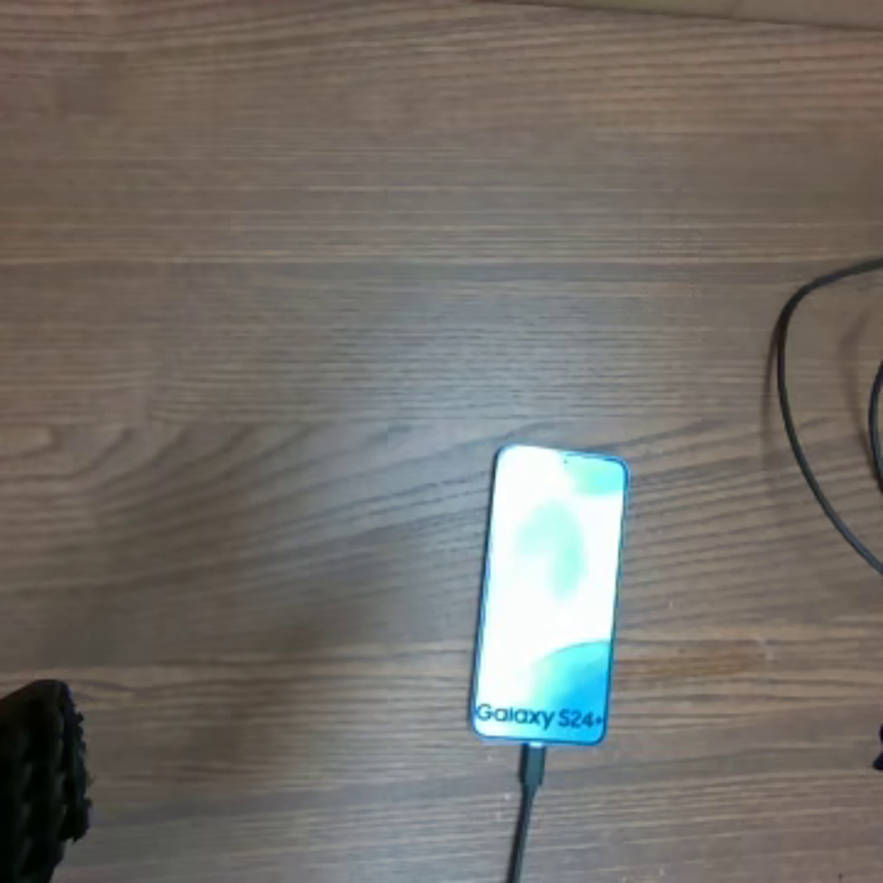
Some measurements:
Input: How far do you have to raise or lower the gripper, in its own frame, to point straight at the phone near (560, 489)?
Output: down 14.7cm
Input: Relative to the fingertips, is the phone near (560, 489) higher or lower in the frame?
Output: higher
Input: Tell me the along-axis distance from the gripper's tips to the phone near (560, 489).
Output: 31.8cm
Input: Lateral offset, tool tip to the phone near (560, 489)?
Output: right 5.1cm
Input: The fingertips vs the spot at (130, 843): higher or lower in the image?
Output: higher
